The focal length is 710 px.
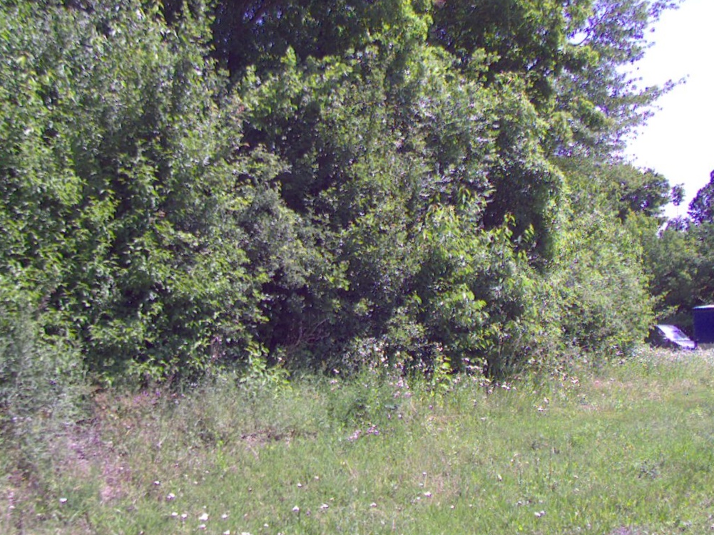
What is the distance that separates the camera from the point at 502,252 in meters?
11.9

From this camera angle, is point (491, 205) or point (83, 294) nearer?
point (83, 294)

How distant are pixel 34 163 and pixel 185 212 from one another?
5.39 feet

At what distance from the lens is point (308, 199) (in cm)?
968

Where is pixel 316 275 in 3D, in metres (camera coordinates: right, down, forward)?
(-0.53, 0.10, 9.05)

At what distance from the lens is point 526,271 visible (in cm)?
1284

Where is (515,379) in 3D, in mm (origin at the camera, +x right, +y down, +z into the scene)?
(2263, 1571, 10527)

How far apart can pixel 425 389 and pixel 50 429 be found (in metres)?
5.49

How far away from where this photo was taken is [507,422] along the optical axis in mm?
9346

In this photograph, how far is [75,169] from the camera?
7.30 metres

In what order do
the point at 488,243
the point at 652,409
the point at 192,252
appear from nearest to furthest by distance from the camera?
the point at 192,252 → the point at 652,409 → the point at 488,243

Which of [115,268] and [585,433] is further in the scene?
[585,433]

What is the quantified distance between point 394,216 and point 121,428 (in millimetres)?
5743

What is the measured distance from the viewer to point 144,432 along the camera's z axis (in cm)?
641

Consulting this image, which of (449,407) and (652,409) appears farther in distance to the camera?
(652,409)

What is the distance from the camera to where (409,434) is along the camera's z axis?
7.82m

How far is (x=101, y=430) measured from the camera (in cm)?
570

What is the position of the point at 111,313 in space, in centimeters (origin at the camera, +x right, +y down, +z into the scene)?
(-236, 42, 658)

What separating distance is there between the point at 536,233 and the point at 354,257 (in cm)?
563

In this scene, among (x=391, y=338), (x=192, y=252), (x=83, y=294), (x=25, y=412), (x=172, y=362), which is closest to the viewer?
(x=25, y=412)

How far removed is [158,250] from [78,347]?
1170 mm

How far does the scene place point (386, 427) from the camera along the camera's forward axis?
8195 millimetres

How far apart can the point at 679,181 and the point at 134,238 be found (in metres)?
79.2
